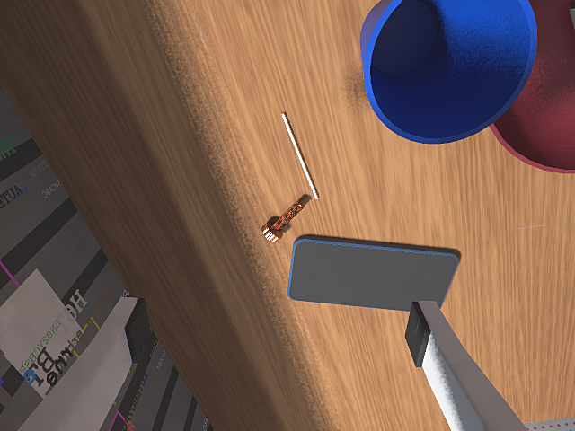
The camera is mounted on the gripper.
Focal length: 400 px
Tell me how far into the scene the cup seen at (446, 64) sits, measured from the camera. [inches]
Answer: 9.9 in.
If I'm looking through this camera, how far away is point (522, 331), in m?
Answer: 0.411 m.
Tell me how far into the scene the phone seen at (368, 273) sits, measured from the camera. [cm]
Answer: 36.9 cm.
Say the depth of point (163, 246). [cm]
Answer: 37.2 cm.
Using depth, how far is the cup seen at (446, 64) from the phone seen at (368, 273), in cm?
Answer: 19.2 cm.
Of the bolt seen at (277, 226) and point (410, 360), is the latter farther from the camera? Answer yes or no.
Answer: Yes.
